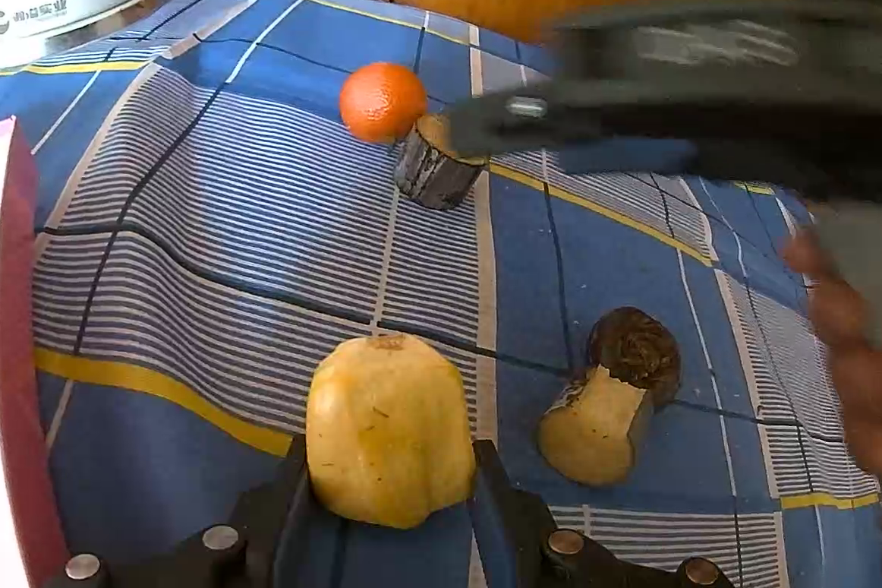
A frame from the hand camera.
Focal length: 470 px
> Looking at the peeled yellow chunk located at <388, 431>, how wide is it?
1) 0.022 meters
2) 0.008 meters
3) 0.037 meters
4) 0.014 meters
3)
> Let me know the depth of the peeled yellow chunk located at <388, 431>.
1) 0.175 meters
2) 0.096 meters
2)
